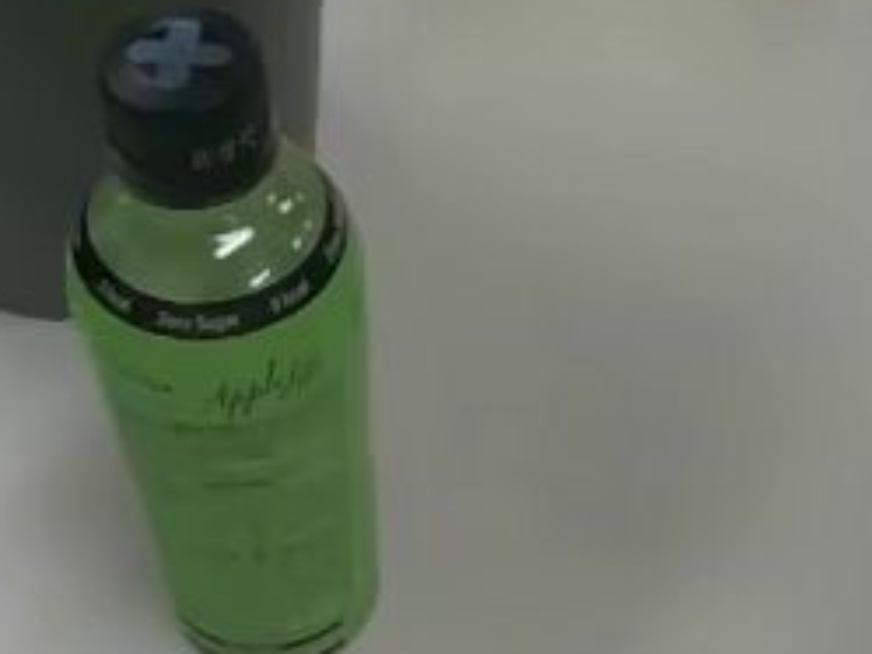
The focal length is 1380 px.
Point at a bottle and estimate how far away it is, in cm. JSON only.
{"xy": [222, 302], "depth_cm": 26.5}
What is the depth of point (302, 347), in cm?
27.8
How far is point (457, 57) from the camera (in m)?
0.544
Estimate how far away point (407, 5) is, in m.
0.562
